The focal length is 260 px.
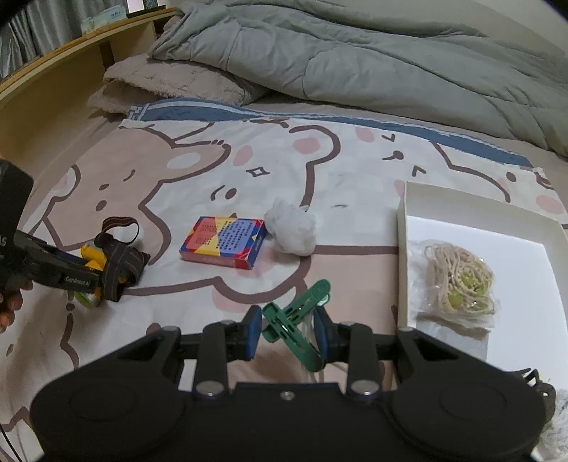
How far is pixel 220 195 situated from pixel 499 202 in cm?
38.6

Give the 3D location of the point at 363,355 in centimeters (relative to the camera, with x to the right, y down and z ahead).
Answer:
(2.2, 3.2, 7.2)

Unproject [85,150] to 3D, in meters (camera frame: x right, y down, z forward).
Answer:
(-0.539, -0.256, 0.512)

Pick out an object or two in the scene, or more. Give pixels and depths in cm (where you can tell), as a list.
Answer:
- white crumpled wad [293, 227]: 25.8 cm
- beige fleece blanket [170, 82]: 49.7 cm
- colourful card box [224, 242]: 28.9 cm
- white tray [479, 217]: 28.4 cm
- grey duvet [355, 53]: 51.8 cm
- wooden headboard shelf [71, 68]

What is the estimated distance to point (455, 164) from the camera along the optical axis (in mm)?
375

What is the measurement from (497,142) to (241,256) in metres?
0.64

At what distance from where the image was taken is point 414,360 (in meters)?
0.07

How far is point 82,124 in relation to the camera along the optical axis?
593 millimetres

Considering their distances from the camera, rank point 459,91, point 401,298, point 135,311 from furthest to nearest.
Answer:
point 459,91 → point 135,311 → point 401,298

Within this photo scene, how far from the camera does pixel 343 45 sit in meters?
0.54

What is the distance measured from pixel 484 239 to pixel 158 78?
28.86 inches

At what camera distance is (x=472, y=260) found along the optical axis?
236 millimetres

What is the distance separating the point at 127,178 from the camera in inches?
16.17

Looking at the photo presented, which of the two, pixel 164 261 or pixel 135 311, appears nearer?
pixel 135 311

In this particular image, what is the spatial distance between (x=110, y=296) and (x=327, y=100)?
596 mm

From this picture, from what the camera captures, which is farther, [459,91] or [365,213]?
[459,91]

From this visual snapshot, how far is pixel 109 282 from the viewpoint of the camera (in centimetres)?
24.0

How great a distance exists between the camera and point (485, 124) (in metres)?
0.47
